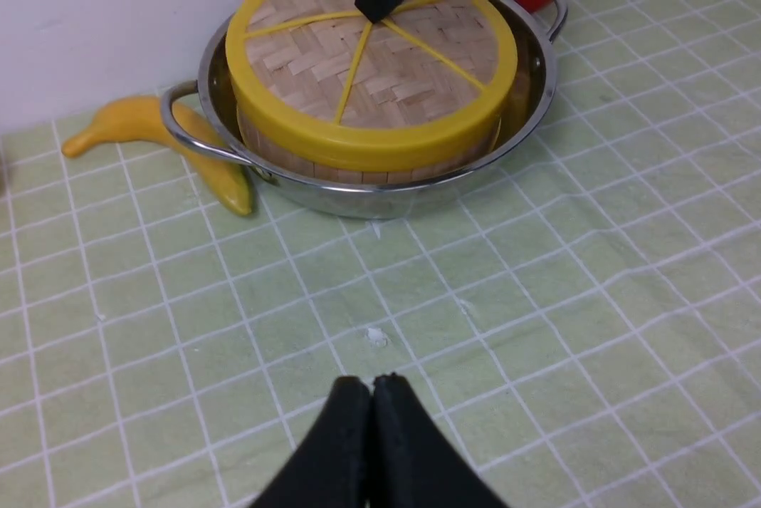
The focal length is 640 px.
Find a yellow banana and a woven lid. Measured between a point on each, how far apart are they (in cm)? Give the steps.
Yellow banana: at (127, 122), depth ≈ 54.5 cm
Woven lid: at (373, 97), depth ≈ 44.4 cm
Offset in the image plane ≈ 20.6 cm
Depth offset = 54.5 − 44.4 = 10.1 cm
Straight-line distance = √(offset in the image plane² + depth offset²) = √(20.6² + 10.1²) = 22.9 cm
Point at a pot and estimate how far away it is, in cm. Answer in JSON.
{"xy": [348, 200], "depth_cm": 45.2}
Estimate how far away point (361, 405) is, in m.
0.101
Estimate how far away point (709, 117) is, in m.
0.560
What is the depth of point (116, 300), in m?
0.466
